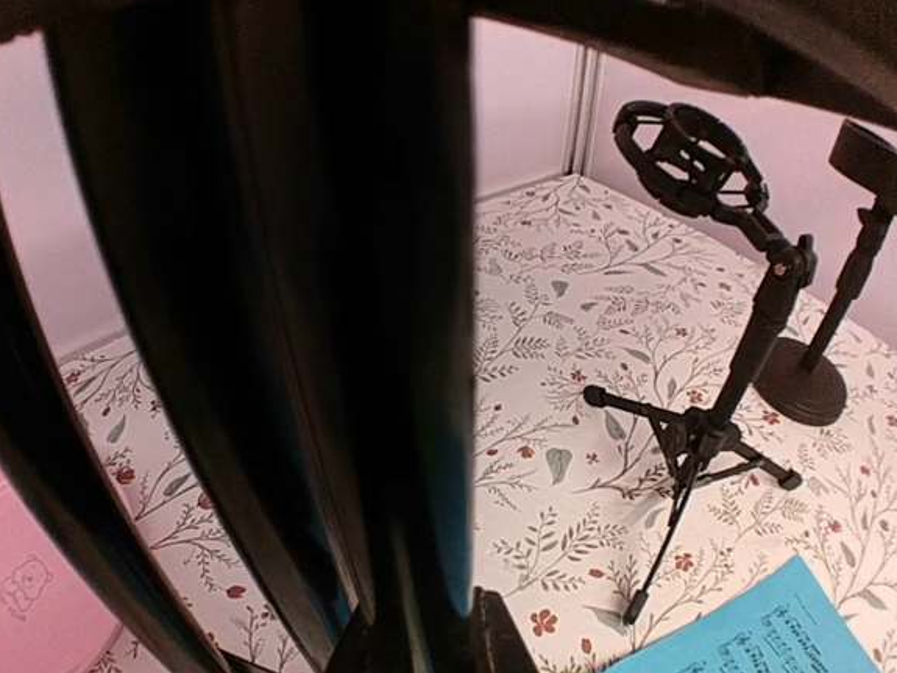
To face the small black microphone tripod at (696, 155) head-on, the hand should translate five inches to the right and three inches up.
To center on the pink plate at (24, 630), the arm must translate left.
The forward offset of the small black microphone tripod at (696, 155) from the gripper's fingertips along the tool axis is eight inches.
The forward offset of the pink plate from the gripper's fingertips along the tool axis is three inches.
